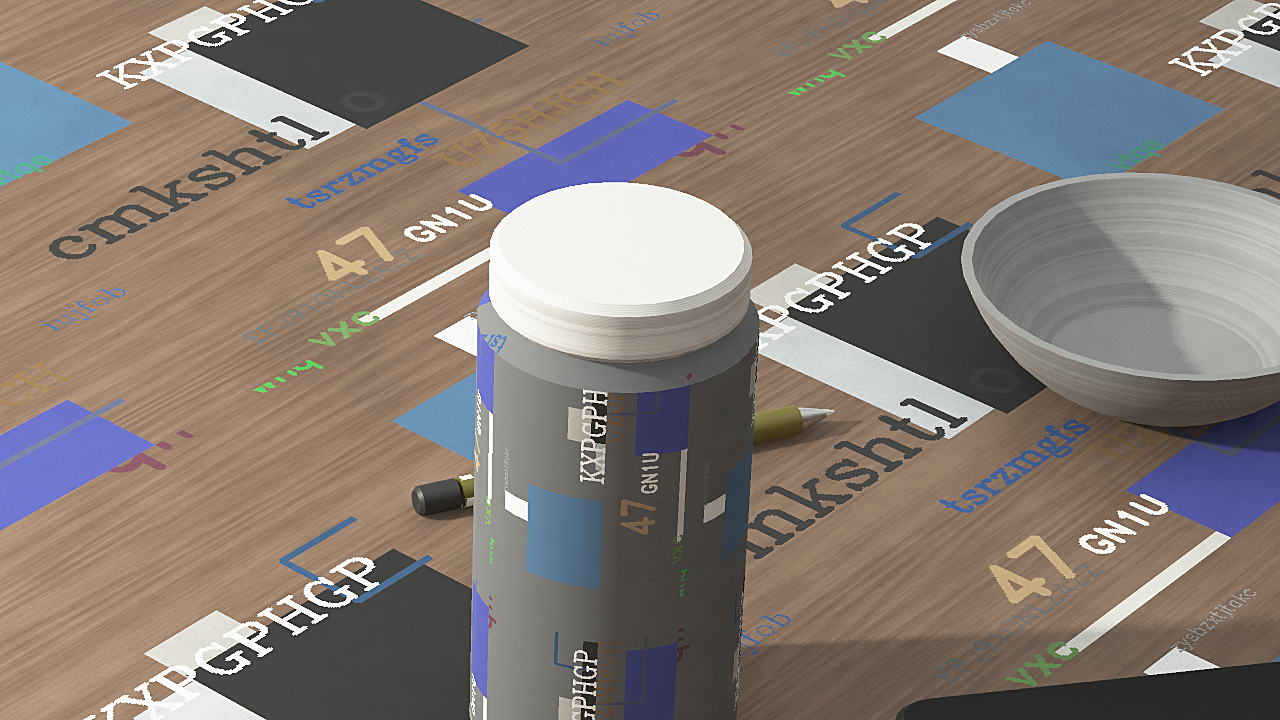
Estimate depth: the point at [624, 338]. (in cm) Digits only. 94.3
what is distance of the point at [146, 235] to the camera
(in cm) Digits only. 123.1
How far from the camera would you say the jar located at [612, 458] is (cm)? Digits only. 95.6
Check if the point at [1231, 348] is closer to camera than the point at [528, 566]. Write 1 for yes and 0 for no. 0
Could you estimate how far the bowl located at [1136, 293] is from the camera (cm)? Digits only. 121.1
